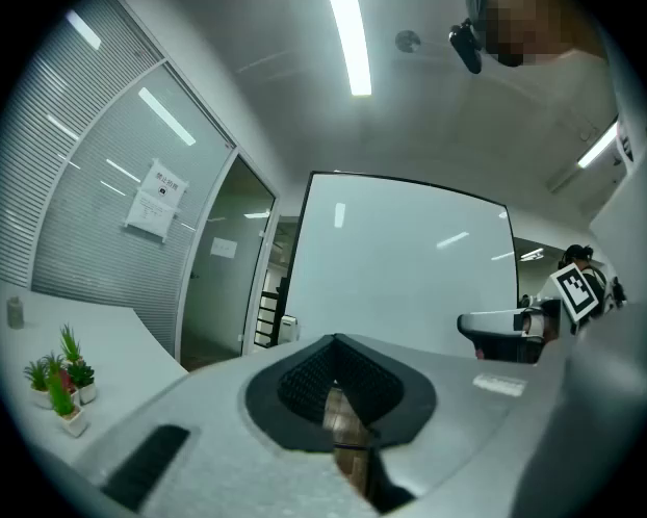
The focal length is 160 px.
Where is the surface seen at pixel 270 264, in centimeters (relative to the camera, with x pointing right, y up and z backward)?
(-80.6, -8.7, -234.3)

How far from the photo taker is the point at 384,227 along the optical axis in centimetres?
62.8

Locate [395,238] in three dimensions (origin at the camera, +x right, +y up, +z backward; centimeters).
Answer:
(29.8, 8.5, -61.1)

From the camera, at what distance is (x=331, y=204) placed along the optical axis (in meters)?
0.686

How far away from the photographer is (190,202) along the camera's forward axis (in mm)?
967

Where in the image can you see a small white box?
(289, 327)

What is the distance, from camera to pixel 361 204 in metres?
0.666

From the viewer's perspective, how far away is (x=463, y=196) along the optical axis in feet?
1.968

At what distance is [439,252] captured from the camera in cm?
56.9

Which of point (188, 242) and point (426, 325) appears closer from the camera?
point (426, 325)

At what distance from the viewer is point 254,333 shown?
6.025 ft

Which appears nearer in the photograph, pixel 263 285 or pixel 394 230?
pixel 394 230

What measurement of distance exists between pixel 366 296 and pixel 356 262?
141mm

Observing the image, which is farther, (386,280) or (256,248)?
(256,248)

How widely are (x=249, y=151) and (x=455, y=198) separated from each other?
1848mm

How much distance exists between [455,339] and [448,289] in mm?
211

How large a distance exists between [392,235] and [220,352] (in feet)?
6.599

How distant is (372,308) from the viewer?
568 millimetres
